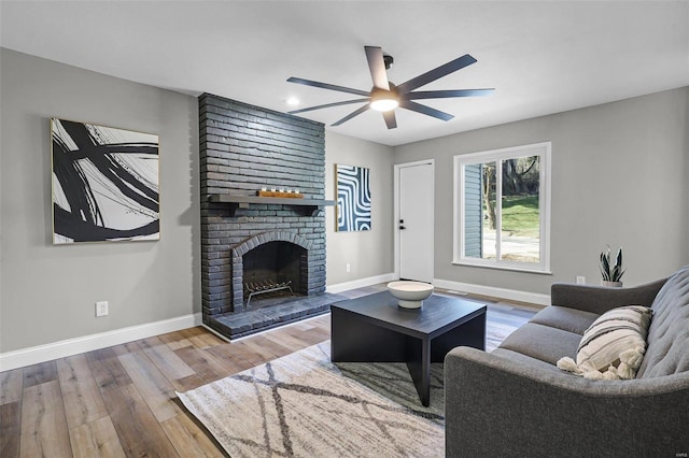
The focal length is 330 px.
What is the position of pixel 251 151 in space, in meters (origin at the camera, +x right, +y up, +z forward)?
(-1.05, 0.88, 3.70)

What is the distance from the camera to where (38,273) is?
2.60 m

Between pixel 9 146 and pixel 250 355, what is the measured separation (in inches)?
95.9

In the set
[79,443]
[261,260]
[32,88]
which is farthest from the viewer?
[261,260]

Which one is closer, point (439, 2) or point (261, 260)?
point (439, 2)

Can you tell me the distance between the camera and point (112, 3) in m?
1.95

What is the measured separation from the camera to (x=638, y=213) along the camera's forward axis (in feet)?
11.4

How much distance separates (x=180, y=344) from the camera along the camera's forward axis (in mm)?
2959

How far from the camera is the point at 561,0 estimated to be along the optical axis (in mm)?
1937

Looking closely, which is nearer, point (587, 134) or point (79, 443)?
point (79, 443)

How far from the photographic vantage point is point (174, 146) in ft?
10.8

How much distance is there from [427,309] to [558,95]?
2.75m

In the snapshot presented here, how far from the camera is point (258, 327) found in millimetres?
3211

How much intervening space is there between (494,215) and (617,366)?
3639 mm

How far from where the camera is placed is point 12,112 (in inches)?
97.3

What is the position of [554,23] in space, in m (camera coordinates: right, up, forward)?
(1.39, 1.36, 2.15)

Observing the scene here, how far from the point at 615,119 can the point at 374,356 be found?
12.0 feet

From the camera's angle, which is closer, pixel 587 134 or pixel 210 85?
pixel 210 85

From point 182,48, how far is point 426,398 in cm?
297

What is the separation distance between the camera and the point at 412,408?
1941 mm

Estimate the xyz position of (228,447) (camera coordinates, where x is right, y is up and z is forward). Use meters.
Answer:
(-0.57, -1.09, 1.62)

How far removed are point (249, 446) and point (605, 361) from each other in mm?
1646

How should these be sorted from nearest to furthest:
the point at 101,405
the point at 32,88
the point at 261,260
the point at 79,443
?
1. the point at 79,443
2. the point at 101,405
3. the point at 32,88
4. the point at 261,260
